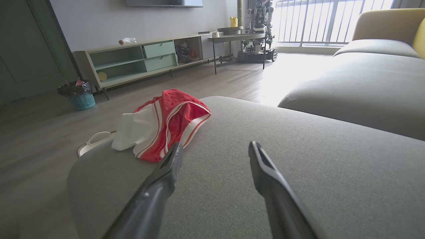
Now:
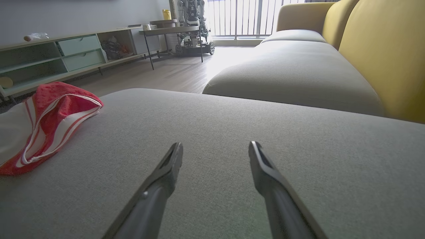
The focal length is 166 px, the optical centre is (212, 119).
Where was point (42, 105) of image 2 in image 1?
[168, 108]
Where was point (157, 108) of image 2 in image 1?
[254, 121]
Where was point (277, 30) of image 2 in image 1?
[354, 38]
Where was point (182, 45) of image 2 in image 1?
[244, 51]
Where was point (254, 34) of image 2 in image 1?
[323, 41]
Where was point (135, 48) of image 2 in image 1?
[202, 54]
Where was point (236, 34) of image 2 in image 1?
[302, 41]
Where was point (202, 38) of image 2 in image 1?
[266, 44]
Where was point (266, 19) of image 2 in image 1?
[340, 25]
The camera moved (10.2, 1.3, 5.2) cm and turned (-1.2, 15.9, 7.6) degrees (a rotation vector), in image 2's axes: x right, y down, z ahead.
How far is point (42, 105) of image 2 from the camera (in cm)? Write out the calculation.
Same point in image 1: (168, 108)
Lens distortion: too large to triangulate
Estimated depth ≈ 28.8 cm
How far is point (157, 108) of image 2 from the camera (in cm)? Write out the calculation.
Same point in image 1: (254, 121)
Lens distortion: small
With the camera's turn undone = (254, 121) rotated by (1.2, -15.9, -7.6) degrees = (207, 115)
Disparity in x = 207 - 157 = 50 px
Pixels from centre = 207 - 212 = -5 px
Depth = (focal length * move right - pixels from centre * move ahead) / disparity = (166 * 10.2 - (-5) * 5.2) / 50 = (1693.2 - (-26)) / 50 = 1719.2 / 50 = 34.4 cm
